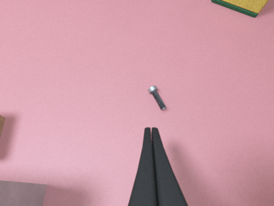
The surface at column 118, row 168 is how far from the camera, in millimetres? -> approx. 165 millimetres
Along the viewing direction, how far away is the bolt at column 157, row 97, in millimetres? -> approx. 186 millimetres
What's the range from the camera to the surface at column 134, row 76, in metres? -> approx. 0.203 metres
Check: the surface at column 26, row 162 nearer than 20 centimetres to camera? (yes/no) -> yes
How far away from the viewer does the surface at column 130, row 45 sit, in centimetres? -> approx. 21.8 centimetres
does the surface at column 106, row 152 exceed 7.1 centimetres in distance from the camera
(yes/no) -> yes
